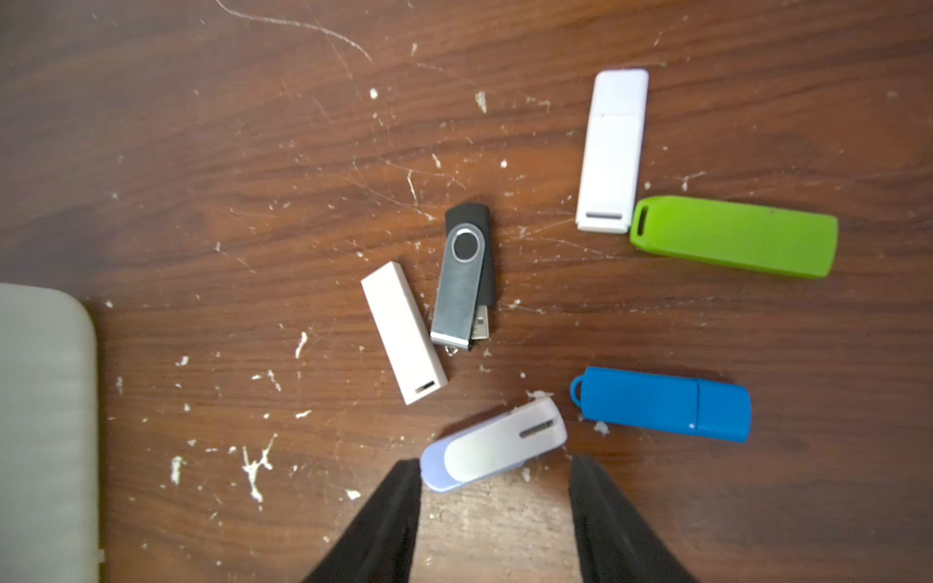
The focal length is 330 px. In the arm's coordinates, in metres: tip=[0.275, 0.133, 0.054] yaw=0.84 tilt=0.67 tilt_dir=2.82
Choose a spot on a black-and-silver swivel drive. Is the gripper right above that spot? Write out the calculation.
Black-and-silver swivel drive: at (462, 277)
Going straight down, the gripper lands at: (510, 445)
Offset right in the image ≈ -0.019 m
Offset up in the image ≈ 0.062 m
Image right, in the arm's axes = (cos(yaw), sin(yaw)) = (cos(0.84), sin(0.84)) = (0.667, 0.745)
Image up, in the arm's axes = (-sin(yaw), cos(yaw)) = (-0.745, 0.667)
Move = offset right × image right + offset up × image up = -0.019 × (0.667, 0.745) + 0.062 × (-0.745, 0.667) = (-0.059, 0.027) m
New position = tip + move = (0.275, 0.133) + (-0.059, 0.027) = (0.216, 0.160) m
Length of the move = √((-0.059)² + 0.027²) = 0.065 m
Lined up (within 0.02 m)? 0.065 ≥ 0.02, so no
